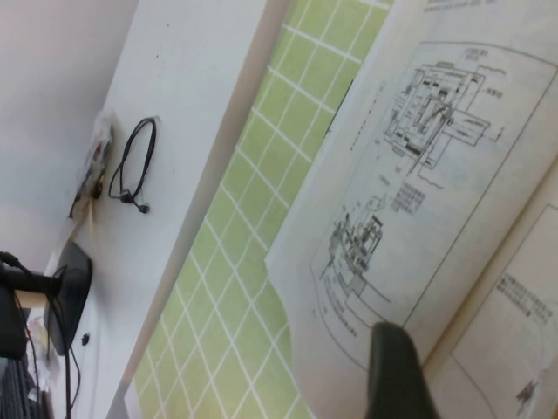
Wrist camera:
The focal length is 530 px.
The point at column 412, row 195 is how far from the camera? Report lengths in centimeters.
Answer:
About 24.9 cm.
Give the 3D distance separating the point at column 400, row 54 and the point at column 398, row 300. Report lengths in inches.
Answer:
About 7.1 in.
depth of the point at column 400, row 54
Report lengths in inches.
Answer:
About 13.6 in.
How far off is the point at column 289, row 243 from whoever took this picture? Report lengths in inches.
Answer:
About 16.1 in.
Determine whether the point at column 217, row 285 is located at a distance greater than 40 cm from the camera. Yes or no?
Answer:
Yes.
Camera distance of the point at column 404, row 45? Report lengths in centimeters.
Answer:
About 34.6 cm.
